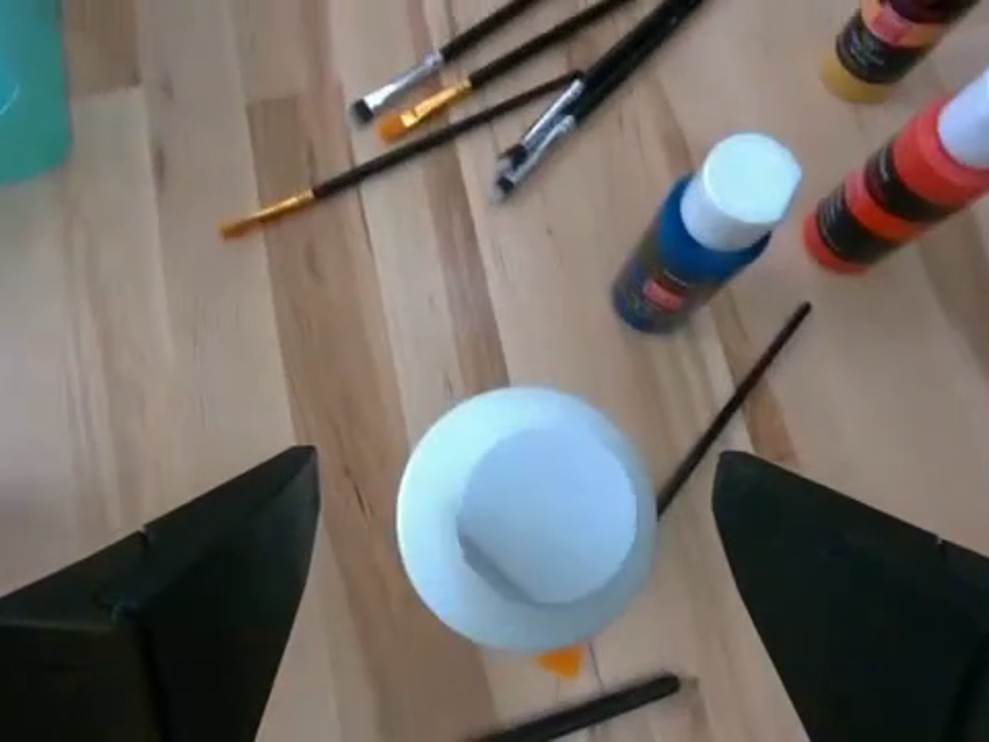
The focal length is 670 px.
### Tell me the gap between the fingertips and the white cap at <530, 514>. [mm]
roughly 4 mm

